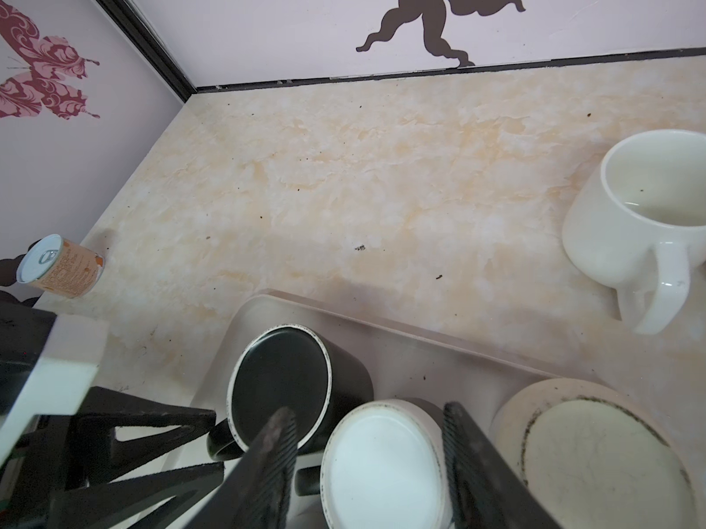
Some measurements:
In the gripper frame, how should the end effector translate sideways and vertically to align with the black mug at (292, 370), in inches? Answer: Left by 1.9 inches and down by 2.8 inches.
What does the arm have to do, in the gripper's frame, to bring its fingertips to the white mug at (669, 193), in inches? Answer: Right by 10.3 inches, up by 0.6 inches and forward by 7.1 inches.
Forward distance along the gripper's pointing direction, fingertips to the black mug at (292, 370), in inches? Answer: 3.4 inches.
